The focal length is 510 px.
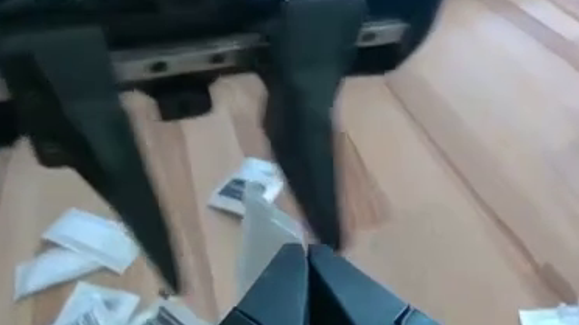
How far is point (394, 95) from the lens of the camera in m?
0.445

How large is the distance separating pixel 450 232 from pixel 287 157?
197 millimetres

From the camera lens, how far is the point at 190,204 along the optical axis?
15.12 inches

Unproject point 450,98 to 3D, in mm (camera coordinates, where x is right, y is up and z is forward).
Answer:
(133, 53, 429)

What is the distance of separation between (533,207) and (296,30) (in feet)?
0.801

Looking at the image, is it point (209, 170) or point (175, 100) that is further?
point (209, 170)

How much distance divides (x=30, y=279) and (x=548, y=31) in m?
0.486

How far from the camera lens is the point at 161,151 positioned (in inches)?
17.31

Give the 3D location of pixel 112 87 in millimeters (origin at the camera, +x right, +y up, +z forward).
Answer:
(-50, 21, 142)

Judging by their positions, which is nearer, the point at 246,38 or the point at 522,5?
the point at 246,38

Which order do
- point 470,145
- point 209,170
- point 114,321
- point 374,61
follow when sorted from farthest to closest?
point 209,170 → point 470,145 → point 114,321 → point 374,61

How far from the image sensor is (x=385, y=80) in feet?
1.516

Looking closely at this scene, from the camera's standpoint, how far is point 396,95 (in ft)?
1.457

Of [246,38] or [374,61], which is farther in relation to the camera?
[374,61]

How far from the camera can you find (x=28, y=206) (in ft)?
1.350

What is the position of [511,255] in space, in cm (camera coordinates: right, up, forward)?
(13.4, -5.7, 31.0)

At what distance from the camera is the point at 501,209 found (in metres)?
0.337

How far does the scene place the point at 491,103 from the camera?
41.6 centimetres

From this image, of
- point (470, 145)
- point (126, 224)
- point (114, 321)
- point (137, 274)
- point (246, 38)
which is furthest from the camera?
point (470, 145)

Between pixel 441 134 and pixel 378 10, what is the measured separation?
0.739 ft

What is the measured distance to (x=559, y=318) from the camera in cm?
27.5

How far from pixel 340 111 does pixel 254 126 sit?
7.5 cm

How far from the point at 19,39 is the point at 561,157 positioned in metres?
0.348
